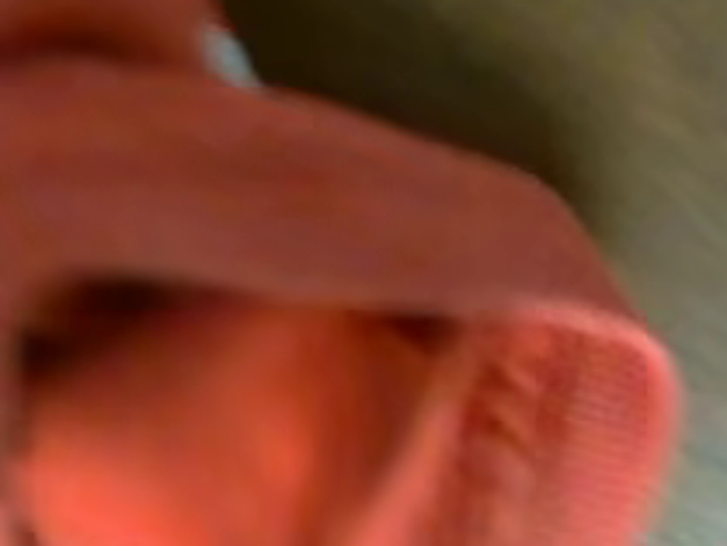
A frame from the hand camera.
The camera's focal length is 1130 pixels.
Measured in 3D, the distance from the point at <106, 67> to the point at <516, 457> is 6.4 cm.
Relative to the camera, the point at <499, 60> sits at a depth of 15.4 cm.
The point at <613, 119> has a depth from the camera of 15.3 cm.
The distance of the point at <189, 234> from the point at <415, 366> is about 3.1 cm.
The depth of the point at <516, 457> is 13.2 cm.
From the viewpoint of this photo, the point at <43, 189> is 11.8 cm away.
